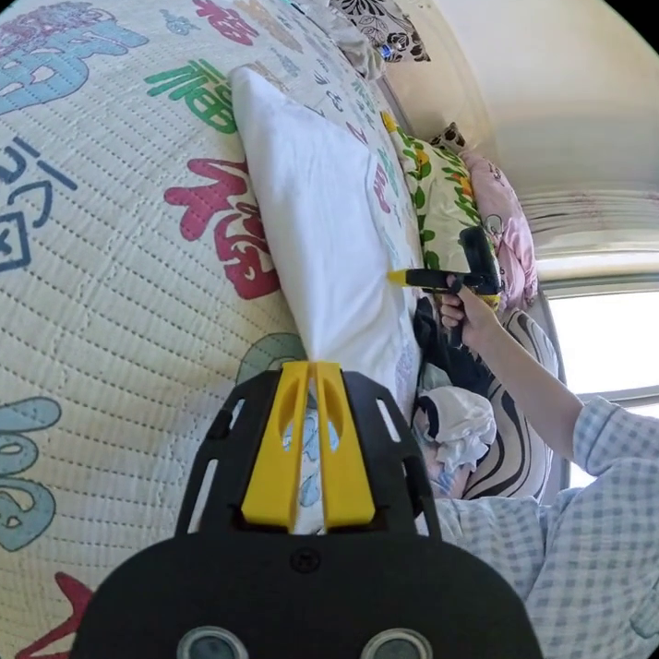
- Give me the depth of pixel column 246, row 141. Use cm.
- Roughly 18.8 cm from the viewpoint.
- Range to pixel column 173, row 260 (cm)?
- 13.3 cm, roughly.
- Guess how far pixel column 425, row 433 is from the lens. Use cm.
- 48.6 cm, roughly.
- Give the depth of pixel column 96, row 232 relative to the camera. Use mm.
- Approximately 95 mm.
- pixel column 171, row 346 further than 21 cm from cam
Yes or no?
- No
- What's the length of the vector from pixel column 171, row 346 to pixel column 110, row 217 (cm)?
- It comes to 8.2 cm.
